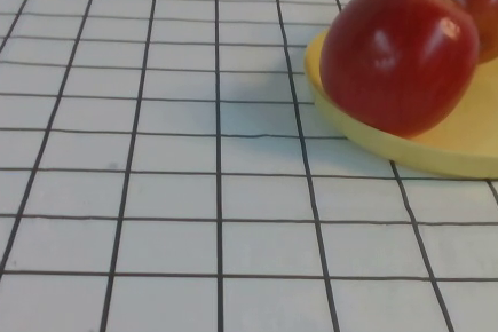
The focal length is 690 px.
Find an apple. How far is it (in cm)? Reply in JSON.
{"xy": [401, 46], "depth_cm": 33.7}
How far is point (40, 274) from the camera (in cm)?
31.2
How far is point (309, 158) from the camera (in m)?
0.382
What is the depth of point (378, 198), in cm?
35.6
